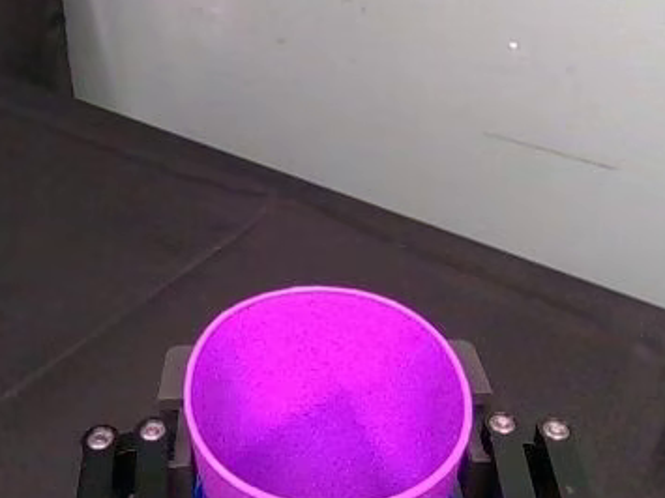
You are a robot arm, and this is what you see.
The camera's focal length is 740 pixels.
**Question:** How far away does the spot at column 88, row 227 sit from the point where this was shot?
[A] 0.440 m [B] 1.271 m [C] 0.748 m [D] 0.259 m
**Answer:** [A]

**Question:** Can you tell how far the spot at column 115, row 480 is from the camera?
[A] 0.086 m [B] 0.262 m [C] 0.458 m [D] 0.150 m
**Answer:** [D]

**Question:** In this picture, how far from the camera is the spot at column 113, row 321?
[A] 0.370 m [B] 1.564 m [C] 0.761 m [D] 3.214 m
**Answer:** [A]

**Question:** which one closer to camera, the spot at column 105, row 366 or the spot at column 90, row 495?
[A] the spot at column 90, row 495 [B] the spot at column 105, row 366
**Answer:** [A]

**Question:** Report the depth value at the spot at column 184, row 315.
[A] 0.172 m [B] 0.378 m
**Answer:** [B]

